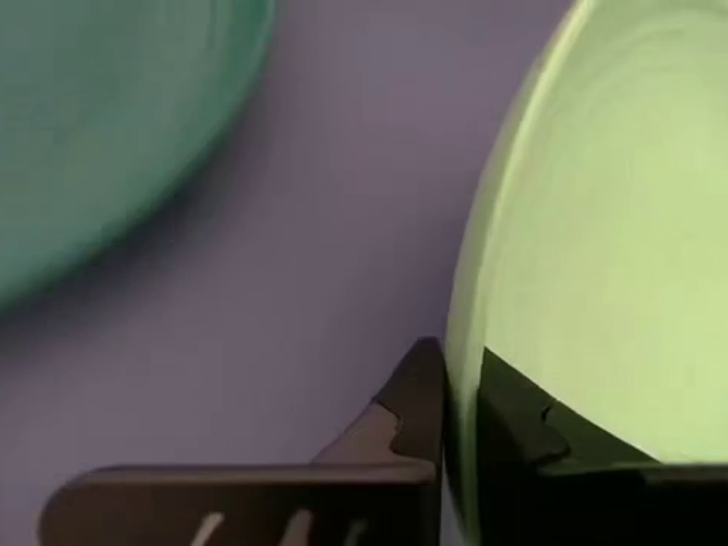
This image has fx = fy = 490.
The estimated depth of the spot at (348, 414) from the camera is 16.8 cm.
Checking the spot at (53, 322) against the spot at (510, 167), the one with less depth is the spot at (510, 167).
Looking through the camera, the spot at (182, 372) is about 15.6 cm away.
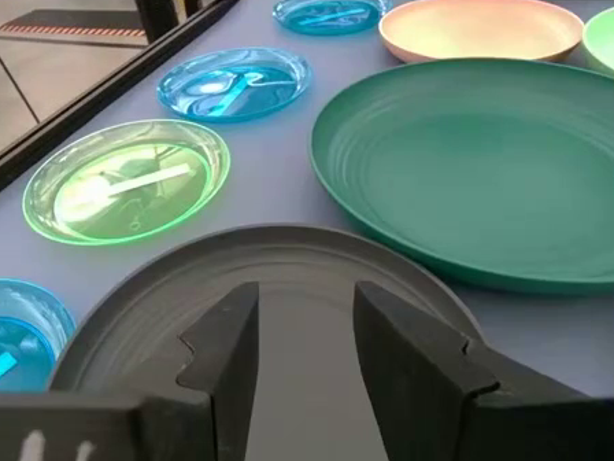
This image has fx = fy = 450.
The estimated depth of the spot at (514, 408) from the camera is 5.1 cm.
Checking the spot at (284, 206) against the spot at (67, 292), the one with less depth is the spot at (67, 292).
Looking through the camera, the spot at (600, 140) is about 34.2 cm away.
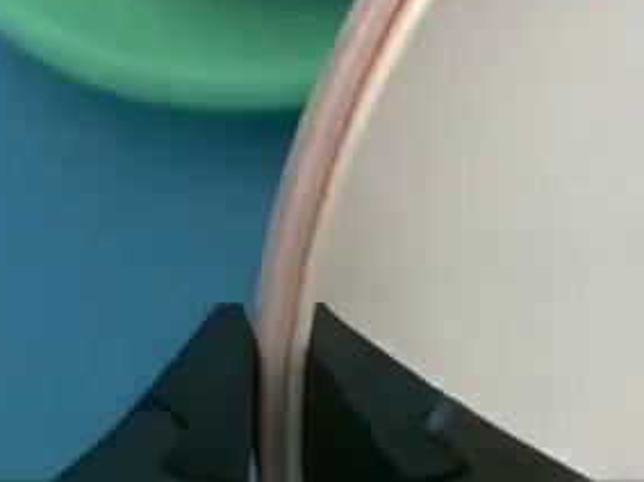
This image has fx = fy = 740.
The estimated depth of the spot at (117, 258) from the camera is 24.0 cm.
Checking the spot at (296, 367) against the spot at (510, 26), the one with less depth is the spot at (296, 367).
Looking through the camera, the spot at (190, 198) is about 24.3 cm away.
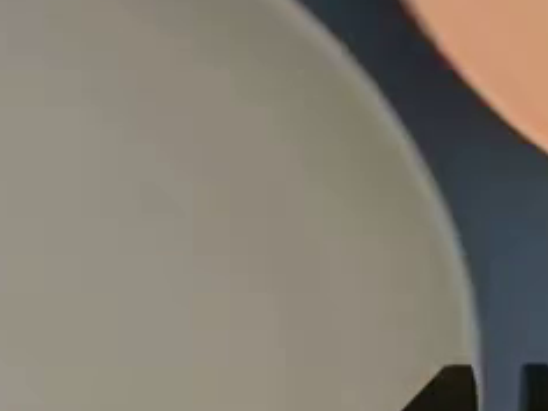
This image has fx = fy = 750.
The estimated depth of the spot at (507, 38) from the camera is 13.7 cm.
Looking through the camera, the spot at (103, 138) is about 14.9 cm away.
